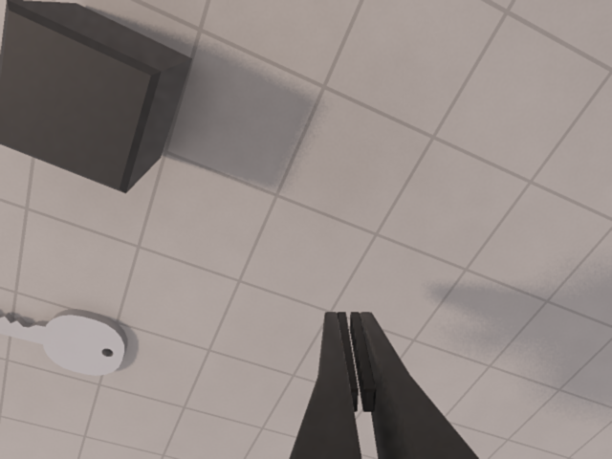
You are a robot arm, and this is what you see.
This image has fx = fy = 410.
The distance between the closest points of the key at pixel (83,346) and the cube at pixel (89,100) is 63 mm.
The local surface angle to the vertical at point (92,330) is 90°.
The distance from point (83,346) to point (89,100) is 97 mm.
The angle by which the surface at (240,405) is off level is 0°.
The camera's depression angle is 62°.
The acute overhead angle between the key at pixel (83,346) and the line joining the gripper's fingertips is 21°.
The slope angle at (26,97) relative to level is 0°.
